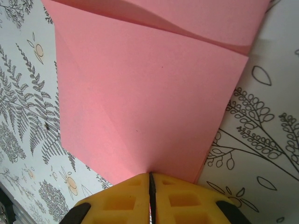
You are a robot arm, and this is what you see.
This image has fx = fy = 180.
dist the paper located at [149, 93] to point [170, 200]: 4.2 cm
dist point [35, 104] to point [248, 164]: 14.3 cm
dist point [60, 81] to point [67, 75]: 0.9 cm
